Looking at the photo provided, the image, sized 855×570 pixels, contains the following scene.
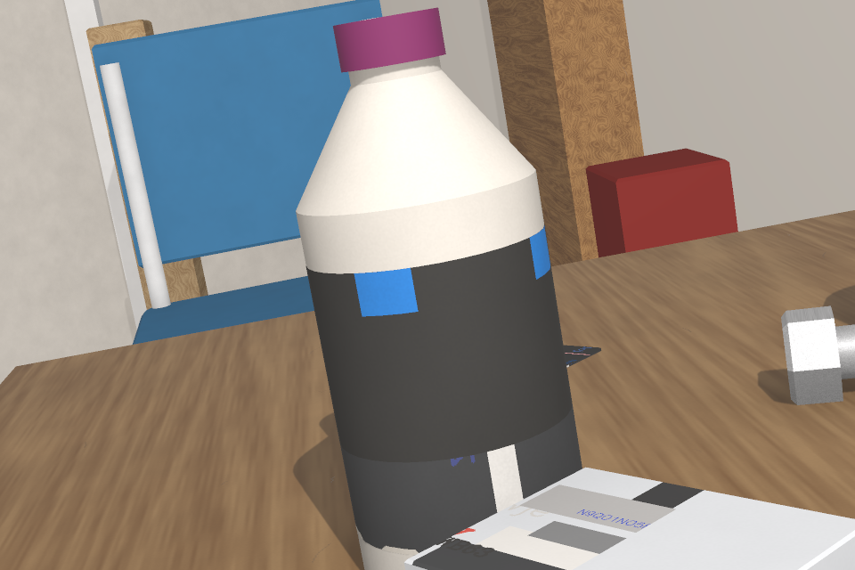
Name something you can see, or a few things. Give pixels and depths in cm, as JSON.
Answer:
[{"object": "bottle", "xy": [431, 299], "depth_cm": 35.0}]

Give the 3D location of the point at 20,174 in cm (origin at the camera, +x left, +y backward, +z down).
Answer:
(94.7, -306.8, -25.8)

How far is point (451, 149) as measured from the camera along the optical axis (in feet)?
1.158

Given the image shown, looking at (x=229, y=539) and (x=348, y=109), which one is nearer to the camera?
(x=348, y=109)

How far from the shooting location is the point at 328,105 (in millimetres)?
1948

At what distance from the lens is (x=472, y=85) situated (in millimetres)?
3968

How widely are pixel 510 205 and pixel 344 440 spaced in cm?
8.4

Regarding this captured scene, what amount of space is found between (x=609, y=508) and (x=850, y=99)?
10.441 ft

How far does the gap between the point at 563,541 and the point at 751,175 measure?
10.890ft

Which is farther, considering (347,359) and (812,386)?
(812,386)

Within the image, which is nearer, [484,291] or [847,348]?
[484,291]

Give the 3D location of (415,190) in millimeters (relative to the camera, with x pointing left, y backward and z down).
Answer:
(3, -347, -25)

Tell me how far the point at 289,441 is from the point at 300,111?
1.440m

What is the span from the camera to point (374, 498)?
373 mm

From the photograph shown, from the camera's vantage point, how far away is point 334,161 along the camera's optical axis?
36.1 centimetres

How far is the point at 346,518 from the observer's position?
1.468 ft

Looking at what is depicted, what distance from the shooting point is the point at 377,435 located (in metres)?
0.365

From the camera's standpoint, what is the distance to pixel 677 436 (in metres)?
0.471
